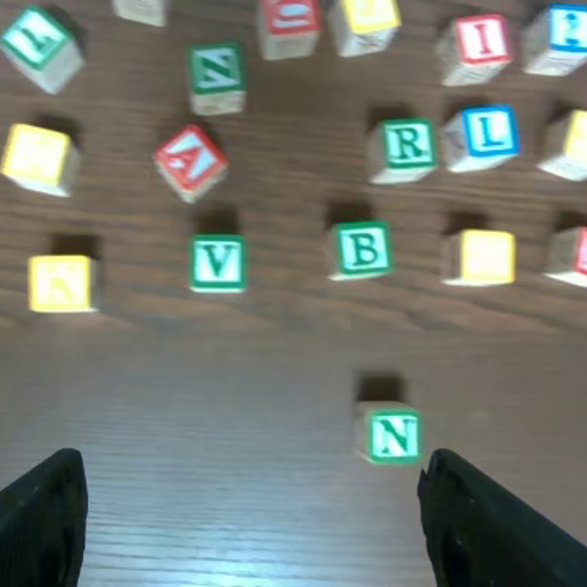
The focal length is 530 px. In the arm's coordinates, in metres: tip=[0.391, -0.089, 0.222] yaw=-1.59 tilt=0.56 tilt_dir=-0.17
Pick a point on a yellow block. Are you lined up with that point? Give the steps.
Yellow block: pixel (59, 271)
Going straight down, the gripper lands at: (212, 383)
Offset right in the image ≈ -0.085 m
Offset up in the image ≈ 0.062 m
Image right, in the arm's axes = (cos(yaw), sin(yaw)) = (cos(-1.59), sin(-1.59)) = (-0.019, -1.000)
Image up, in the arm's axes = (-sin(yaw), cos(yaw)) = (1.000, -0.019)
Move = offset right * image right + offset up * image up = -0.085 * (-0.019, -1.000) + 0.062 * (1.000, -0.019) = (0.064, 0.084) m
Goal = tip + move = (0.391, -0.089) + (0.064, 0.084) = (0.455, -0.005) m
Length of the move = sqrt(0.064^2 + 0.084^2) = 0.106 m
Lined up (within 0.02 m)? 0.106 >= 0.02, so no
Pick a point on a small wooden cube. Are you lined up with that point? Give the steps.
Small wooden cube: pixel (189, 160)
Going straight down, the gripper lands at: (212, 383)
Offset right in the image ≈ -0.016 m
Offset up in the image ≈ 0.127 m
Image right, in the arm's axes = (cos(yaw), sin(yaw)) = (cos(-1.59), sin(-1.59)) = (-0.019, -1.000)
Image up, in the arm's axes = (-sin(yaw), cos(yaw)) = (1.000, -0.019)
Move = offset right * image right + offset up * image up = -0.016 * (-0.019, -1.000) + 0.127 * (1.000, -0.019) = (0.127, 0.014) m
Goal = tip + move = (0.391, -0.089) + (0.127, 0.014) = (0.518, -0.075) m
Length of the move = sqrt(0.127^2 + 0.014^2) = 0.128 m
Lined up (within 0.02 m)? 0.128 >= 0.02, so no
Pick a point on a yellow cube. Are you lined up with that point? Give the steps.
Yellow cube: pixel (41, 155)
Going straight down, the gripper lands at: (212, 383)
Offset right in the image ≈ -0.097 m
Offset up in the image ≈ 0.126 m
Image right, in the arm's axes = (cos(yaw), sin(yaw)) = (cos(-1.59), sin(-1.59)) = (-0.019, -1.000)
Image up, in the arm's axes = (-sin(yaw), cos(yaw)) = (1.000, -0.019)
Move = offset right * image right + offset up * image up = -0.097 * (-0.019, -1.000) + 0.126 * (1.000, -0.019) = (0.128, 0.095) m
Goal = tip + move = (0.391, -0.089) + (0.128, 0.095) = (0.519, 0.006) m
Length of the move = sqrt(0.128^2 + 0.095^2) = 0.159 m
Lined up (within 0.02 m)? 0.159 >= 0.02, so no
